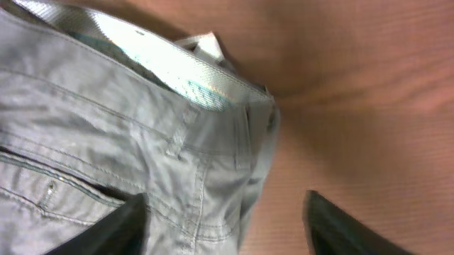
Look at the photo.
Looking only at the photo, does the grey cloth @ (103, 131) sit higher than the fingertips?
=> Yes
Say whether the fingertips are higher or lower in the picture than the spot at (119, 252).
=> Higher
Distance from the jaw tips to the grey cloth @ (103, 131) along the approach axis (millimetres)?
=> 122 mm
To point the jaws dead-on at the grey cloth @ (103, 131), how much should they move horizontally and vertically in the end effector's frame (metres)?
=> Left 0.116 m, then down 0.023 m
